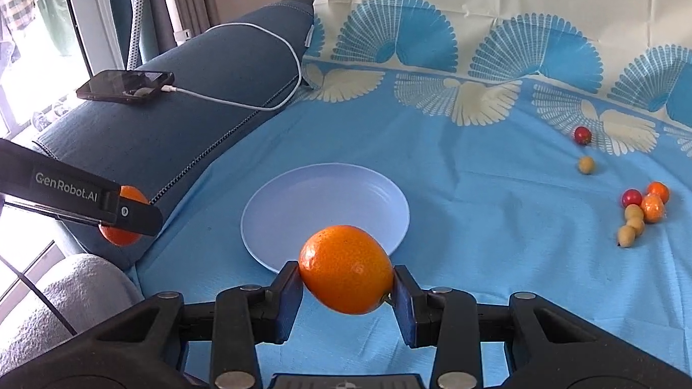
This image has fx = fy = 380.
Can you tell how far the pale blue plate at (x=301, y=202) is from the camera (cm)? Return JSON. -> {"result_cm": 48.6}
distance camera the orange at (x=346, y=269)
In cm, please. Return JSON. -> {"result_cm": 12.3}
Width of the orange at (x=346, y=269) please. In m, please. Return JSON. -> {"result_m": 0.034}
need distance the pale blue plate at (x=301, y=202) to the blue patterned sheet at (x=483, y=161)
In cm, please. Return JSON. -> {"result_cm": 27.2}
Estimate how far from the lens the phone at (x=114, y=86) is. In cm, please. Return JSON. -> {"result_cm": 46.1}
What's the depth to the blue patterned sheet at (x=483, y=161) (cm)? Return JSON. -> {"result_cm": 53.5}
